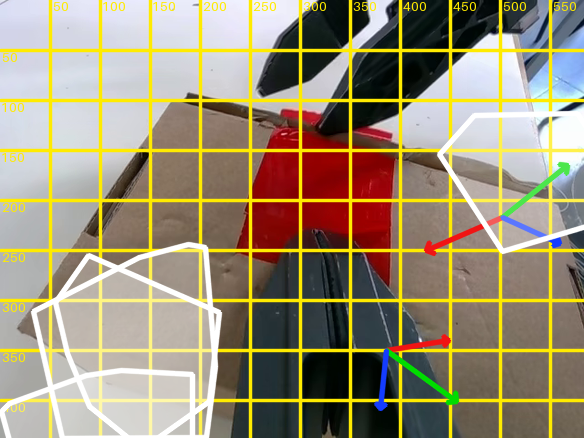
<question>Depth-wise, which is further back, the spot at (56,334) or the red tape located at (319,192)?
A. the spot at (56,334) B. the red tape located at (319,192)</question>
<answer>B. the red tape located at (319,192)</answer>
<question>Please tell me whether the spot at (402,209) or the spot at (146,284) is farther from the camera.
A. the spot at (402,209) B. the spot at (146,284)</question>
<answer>A. the spot at (402,209)</answer>
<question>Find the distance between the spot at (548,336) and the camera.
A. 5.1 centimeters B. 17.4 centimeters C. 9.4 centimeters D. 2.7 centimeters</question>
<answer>C. 9.4 centimeters</answer>
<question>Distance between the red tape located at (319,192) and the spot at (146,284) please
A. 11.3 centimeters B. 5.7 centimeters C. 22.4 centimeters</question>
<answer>B. 5.7 centimeters</answer>
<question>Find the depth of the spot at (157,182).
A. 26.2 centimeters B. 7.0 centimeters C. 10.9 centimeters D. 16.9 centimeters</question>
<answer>C. 10.9 centimeters</answer>
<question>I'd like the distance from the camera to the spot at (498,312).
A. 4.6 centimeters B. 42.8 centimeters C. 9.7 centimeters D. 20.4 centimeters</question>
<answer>C. 9.7 centimeters</answer>
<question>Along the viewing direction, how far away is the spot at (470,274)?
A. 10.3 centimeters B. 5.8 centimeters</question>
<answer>A. 10.3 centimeters</answer>
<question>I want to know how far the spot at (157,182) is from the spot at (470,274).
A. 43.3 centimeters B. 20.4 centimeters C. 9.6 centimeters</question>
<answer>C. 9.6 centimeters</answer>
